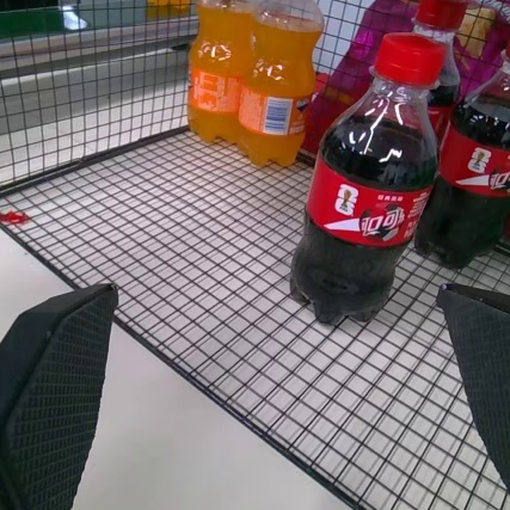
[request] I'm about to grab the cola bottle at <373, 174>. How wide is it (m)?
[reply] 0.057 metres
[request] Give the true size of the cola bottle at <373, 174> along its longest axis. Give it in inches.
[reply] 6.1 inches
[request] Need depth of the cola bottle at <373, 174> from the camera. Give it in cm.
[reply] 22.0 centimetres
